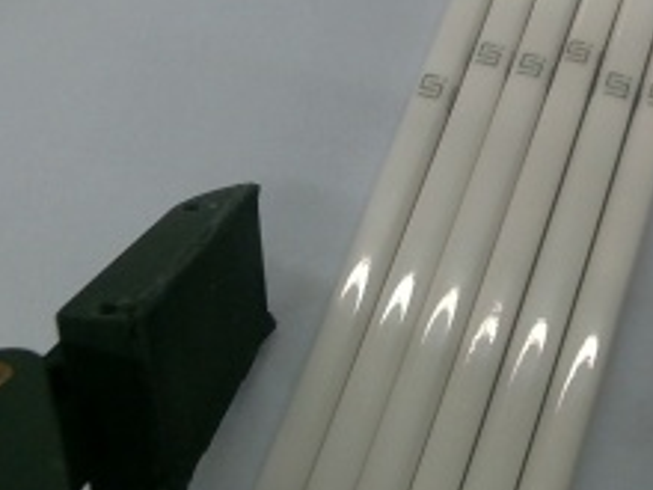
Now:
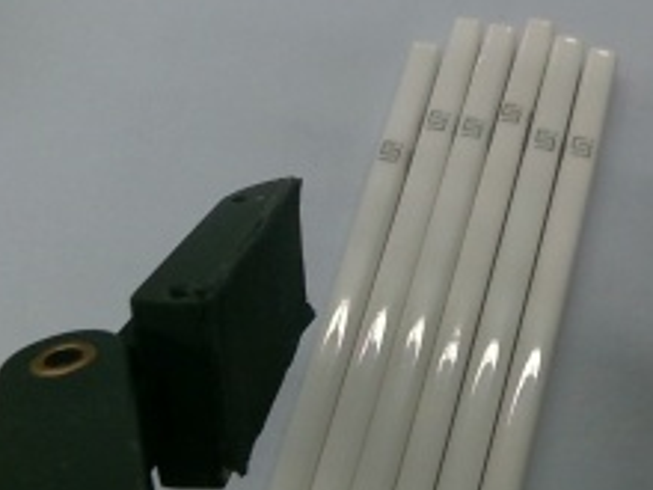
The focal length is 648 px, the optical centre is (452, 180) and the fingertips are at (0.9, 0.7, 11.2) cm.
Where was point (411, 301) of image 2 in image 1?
[444, 265]
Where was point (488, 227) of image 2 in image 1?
[543, 182]
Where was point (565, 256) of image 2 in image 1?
[635, 221]
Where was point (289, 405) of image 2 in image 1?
[293, 374]
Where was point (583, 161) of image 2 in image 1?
out of view
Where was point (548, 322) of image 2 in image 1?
[609, 300]
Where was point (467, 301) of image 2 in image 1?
[512, 268]
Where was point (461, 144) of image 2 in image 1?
[516, 83]
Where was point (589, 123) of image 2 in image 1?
out of view
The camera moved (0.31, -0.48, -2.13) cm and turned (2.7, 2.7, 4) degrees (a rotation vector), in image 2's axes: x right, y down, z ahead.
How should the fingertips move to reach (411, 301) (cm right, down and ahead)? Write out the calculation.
In image 1: (444, 265)
Lens distortion: small, but the point shifts too little to triangulate reliably
Depth by eye ~ 12.2 cm
Right of the camera = (x - centre x) * depth / focal length = (411 - 452) * 12.2 / 648 = -0.8 cm
Down from the camera = (y - centre y) * depth / focal length = (301 - 180) * 12.2 / 648 = 2.3 cm
From the fingertips = (right, down, depth) - fingertips = (-0.8, 2.3, 12.2) - (0.9, 0.7, 11.2) = (-1.7, 1.6, 1.0) cm
Is that point where the fingertips would close? no
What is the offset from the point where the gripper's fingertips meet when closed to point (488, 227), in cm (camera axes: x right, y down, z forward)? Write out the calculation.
In image 1: (543, 182)
Lens distortion: small
Corrected for the turn = (543, 182) rotated by (-2.7, -2.7, -4) degrees = (513, 207)
Disparity in x = 513 - 488 = 25 px
Pixels from centre = 513 - 452 = 61 px
Depth = (focal length * move right - pixels from centre * move ahead) / disparity = (648 * 0.31 - 61 * (-2.13)) / 25 = (200.88 - (-129.93)) / 25 = 330.81 / 25 = 13.2 cm
Right of the camera = (x - centre x) * depth / focal length = (488 - 452) * 13.2 / 648 = 0.7 cm
Down from the camera = (y - centre y) * depth / focal length = (227 - 180) * 13.2 / 648 = 1.0 cm
From the fingertips = (right, down, depth) - fingertips = (0.7, 1.0, 13.2) - (0.9, 0.7, 11.2) = (-0.2, 0.3, 2.0) cm
Is that point where the fingertips would close? no
